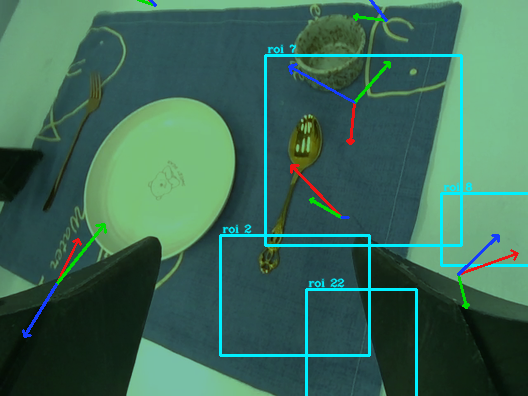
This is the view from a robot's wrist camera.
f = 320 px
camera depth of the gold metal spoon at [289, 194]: 32.9 centimetres.
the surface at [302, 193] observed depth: 32.6 centimetres.
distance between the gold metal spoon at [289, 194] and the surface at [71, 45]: 48.5 centimetres.
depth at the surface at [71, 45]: 54.1 centimetres.
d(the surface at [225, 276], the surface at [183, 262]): 5.1 centimetres.
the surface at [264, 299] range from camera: 30.7 centimetres.
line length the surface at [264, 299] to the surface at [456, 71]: 29.0 centimetres.
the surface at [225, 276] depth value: 32.7 centimetres.
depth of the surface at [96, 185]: 39.7 centimetres.
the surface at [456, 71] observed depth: 31.5 centimetres.
